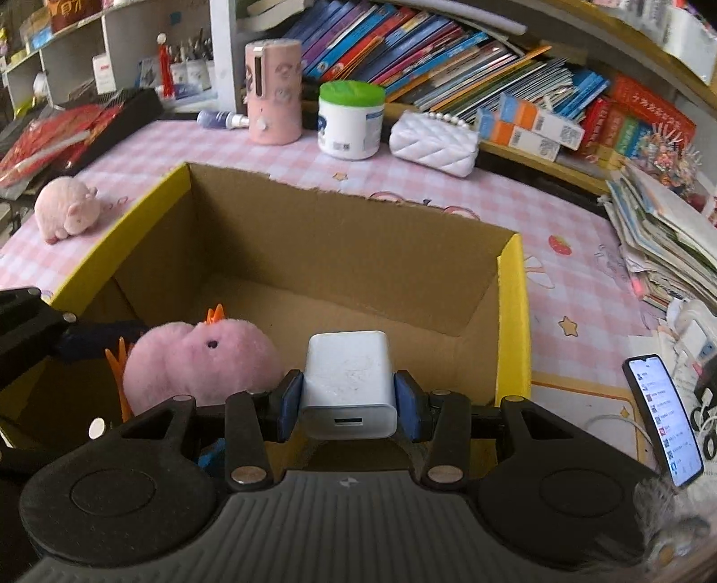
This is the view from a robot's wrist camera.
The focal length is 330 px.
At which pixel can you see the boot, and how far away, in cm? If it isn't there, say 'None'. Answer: None
I'd like to know the distance between the spot at (515, 214) and the bird @ (201, 363). In cm, please. Just the number. If it isn't there, say 'None'. Answer: 43.4
